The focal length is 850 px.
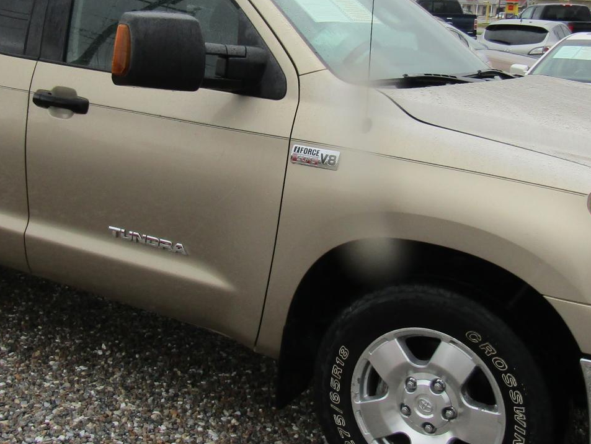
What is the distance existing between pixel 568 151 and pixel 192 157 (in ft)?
3.97

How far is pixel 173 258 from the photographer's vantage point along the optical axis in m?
3.04

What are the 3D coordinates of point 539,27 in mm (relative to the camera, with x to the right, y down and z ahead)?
(4402, -3535, 15552)

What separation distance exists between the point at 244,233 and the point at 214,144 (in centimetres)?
32

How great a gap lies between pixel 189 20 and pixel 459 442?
1566mm

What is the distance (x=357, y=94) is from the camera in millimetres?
2740

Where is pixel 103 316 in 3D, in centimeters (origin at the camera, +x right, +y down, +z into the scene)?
(-97, 47, 424)

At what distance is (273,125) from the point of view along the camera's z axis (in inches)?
109

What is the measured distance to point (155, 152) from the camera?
297 cm

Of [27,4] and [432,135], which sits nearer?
[432,135]

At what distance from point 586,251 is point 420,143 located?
1.83ft

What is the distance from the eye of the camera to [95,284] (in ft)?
10.8

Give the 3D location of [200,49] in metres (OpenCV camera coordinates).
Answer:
(-0.29, -0.52, 2.55)

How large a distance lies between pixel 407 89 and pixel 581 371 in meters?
1.05

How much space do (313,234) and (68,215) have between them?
3.52ft

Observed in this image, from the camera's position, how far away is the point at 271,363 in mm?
3889

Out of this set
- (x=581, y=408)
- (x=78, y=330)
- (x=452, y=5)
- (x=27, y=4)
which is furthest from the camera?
(x=452, y=5)

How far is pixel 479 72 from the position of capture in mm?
3470

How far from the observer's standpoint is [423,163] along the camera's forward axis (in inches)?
101

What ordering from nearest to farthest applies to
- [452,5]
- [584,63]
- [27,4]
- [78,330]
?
[27,4], [78,330], [584,63], [452,5]

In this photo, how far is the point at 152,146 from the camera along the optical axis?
9.77 feet

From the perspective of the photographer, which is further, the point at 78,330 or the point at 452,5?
the point at 452,5

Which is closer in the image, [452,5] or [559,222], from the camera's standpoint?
[559,222]
